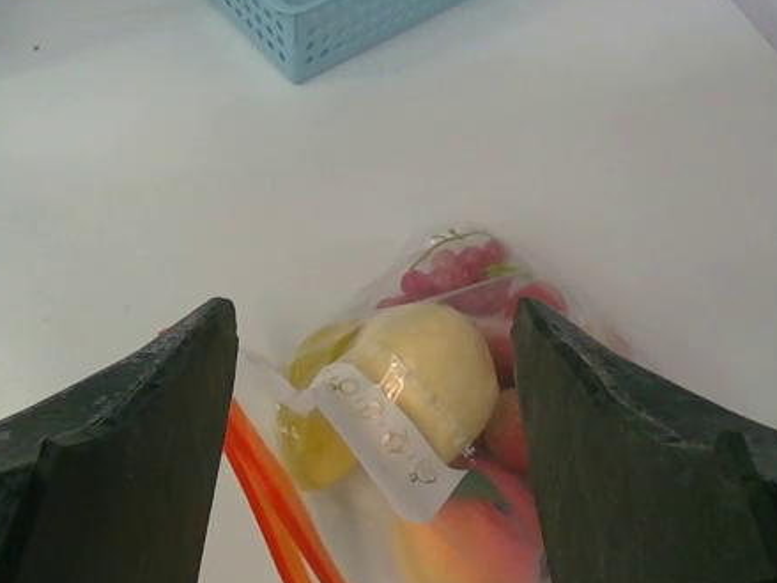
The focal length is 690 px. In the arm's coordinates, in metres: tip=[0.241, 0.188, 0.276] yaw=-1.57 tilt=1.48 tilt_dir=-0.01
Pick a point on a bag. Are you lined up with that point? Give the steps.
Bag: at (379, 459)
Where the gripper would land if lowered vertically: (335, 541)
Offset right in the picture ≈ 0.015 m
Offset up in the picture ≈ 0.015 m
Picture right, in the arm's axes = (cos(yaw), sin(yaw)) = (cos(-1.57), sin(-1.57)) = (0.001, -1.000)
Picture up, in the arm's axes = (-sin(yaw), cos(yaw)) = (1.000, 0.001)
Move = offset right * picture right + offset up * picture up = 0.015 * (0.001, -1.000) + 0.015 * (1.000, 0.001) = (0.015, -0.015) m
Goal = tip + move = (0.241, 0.188) + (0.015, -0.015) = (0.256, 0.173) m
Length of the move = sqrt(0.015^2 + (-0.015)^2) = 0.021 m
Lined up (within 0.02 m)? 0.021 >= 0.02, so no
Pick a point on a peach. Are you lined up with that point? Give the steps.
Peach: at (469, 562)
Where the gripper would land if lowered vertically: (335, 541)
Offset right in the picture ≈ 0.059 m
Offset up in the picture ≈ -0.020 m
Picture right, in the arm's axes = (cos(yaw), sin(yaw)) = (cos(-1.57), sin(-1.57)) = (0.001, -1.000)
Picture up, in the arm's axes = (-sin(yaw), cos(yaw)) = (1.000, 0.001)
Move = offset right * picture right + offset up * picture up = 0.059 * (0.001, -1.000) + (-0.020) * (1.000, 0.001) = (-0.020, -0.059) m
Goal = tip + move = (0.241, 0.188) + (-0.020, -0.059) = (0.221, 0.129) m
Length of the move = sqrt((-0.020)^2 + (-0.059)^2) = 0.062 m
Lined up (within 0.02 m)? 0.062 >= 0.02, so no
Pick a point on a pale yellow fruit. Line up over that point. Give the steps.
Pale yellow fruit: at (422, 349)
Where the gripper would land if lowered vertically: (335, 541)
Offset right in the picture ≈ 0.035 m
Offset up in the picture ≈ 0.065 m
Picture right, in the arm's axes = (cos(yaw), sin(yaw)) = (cos(-1.57), sin(-1.57)) = (0.001, -1.000)
Picture up, in the arm's axes = (-sin(yaw), cos(yaw)) = (1.000, 0.001)
Move = offset right * picture right + offset up * picture up = 0.035 * (0.001, -1.000) + 0.065 * (1.000, 0.001) = (0.065, -0.035) m
Goal = tip + move = (0.241, 0.188) + (0.065, -0.035) = (0.306, 0.153) m
Length of the move = sqrt(0.065^2 + (-0.035)^2) = 0.074 m
Lined up before the move (within 0.02 m)? 0.074 >= 0.02, so no
